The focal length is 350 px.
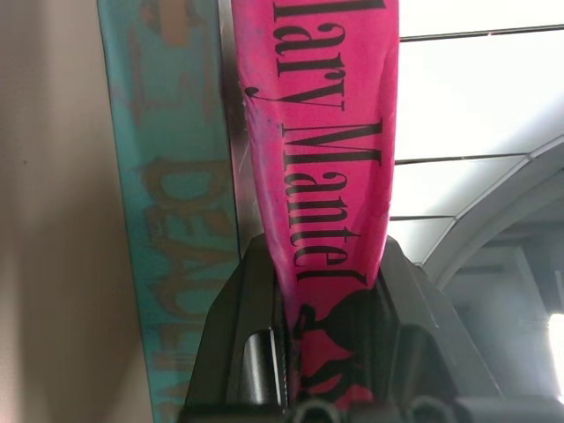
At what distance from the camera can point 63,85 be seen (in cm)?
7.2

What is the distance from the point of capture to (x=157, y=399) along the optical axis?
101 mm

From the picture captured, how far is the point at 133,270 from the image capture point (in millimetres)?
91

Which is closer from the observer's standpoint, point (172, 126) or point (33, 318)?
point (33, 318)

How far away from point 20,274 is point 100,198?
29 millimetres

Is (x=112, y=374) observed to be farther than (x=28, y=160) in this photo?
Yes

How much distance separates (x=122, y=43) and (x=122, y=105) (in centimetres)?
1.4

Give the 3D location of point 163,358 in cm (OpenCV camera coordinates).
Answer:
(-3.4, 4.2, 9.8)

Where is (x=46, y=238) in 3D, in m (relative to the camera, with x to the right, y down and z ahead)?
(-0.045, 0.005, 0.066)

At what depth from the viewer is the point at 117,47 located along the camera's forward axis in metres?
0.080

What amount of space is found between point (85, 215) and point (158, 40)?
4.4 centimetres

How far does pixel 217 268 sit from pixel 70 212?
0.036m

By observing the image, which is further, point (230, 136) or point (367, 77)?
point (230, 136)

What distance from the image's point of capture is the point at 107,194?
3.39 inches

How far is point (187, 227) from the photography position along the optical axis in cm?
8.9

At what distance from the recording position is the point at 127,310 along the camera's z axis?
0.090 meters

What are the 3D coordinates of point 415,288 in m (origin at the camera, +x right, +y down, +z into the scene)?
(0.025, 0.014, 0.065)

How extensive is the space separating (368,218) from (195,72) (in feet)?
0.184

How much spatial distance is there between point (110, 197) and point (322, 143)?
2.24 inches

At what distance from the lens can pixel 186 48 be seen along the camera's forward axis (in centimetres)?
8.3

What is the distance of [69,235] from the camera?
7.3 cm
